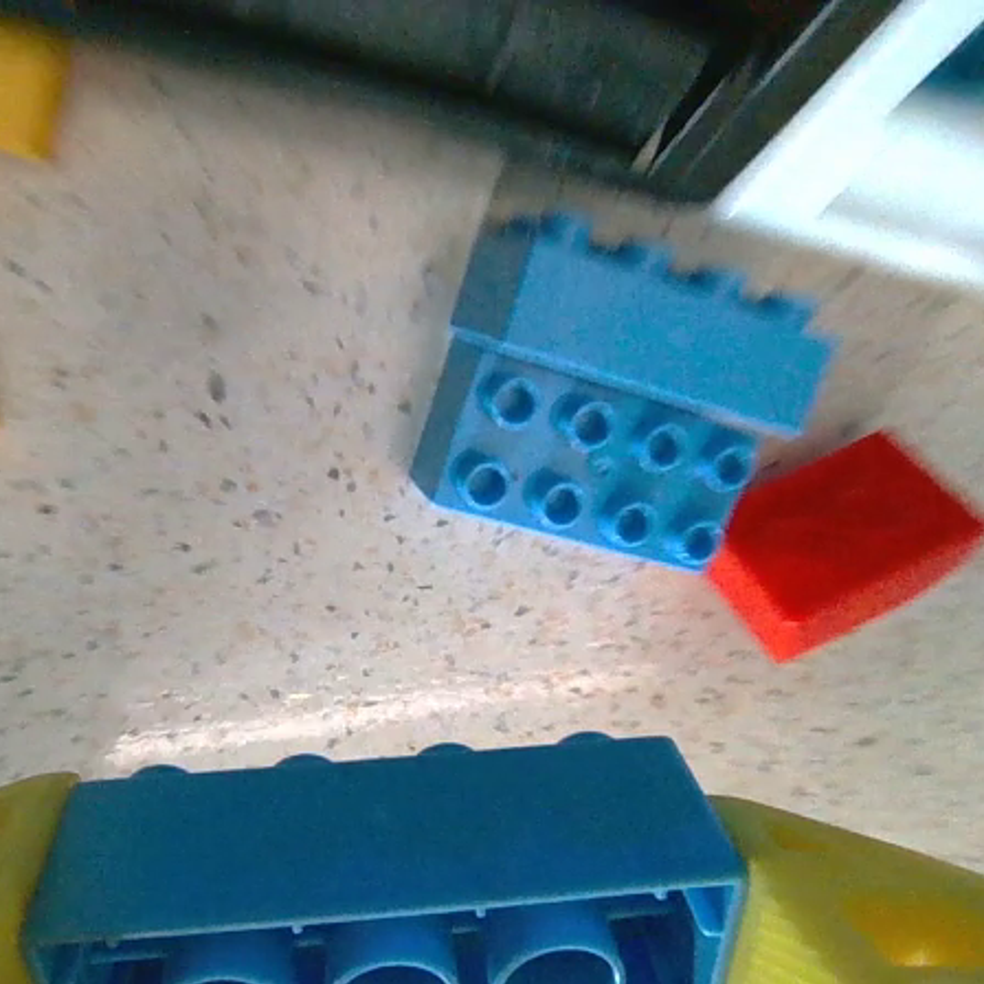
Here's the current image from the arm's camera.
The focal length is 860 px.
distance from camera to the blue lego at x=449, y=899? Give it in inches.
The depth is 3.1 inches.
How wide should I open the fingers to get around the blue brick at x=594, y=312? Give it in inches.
I'd put it at 1.0 inches.
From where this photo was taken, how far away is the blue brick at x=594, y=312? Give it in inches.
The depth is 5.7 inches.
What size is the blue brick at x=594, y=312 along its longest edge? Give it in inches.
Estimated 2.7 inches.
